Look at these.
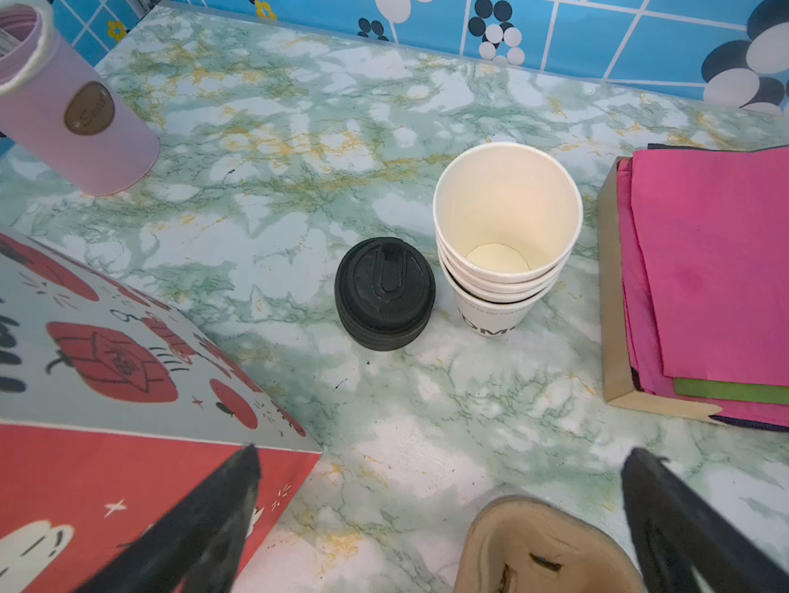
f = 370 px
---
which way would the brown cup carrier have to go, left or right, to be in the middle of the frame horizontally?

left

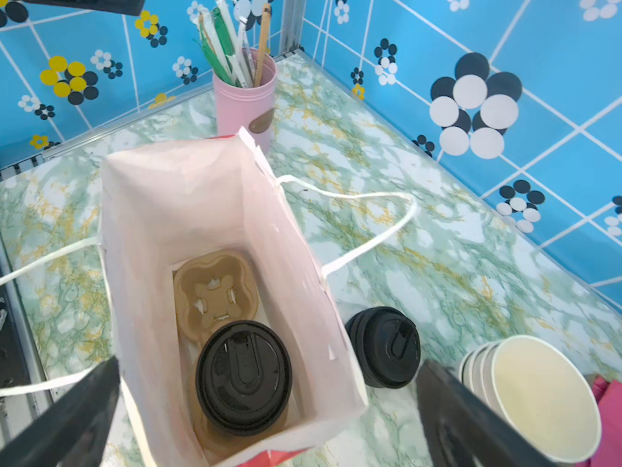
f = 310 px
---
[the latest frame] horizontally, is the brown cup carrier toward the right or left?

left

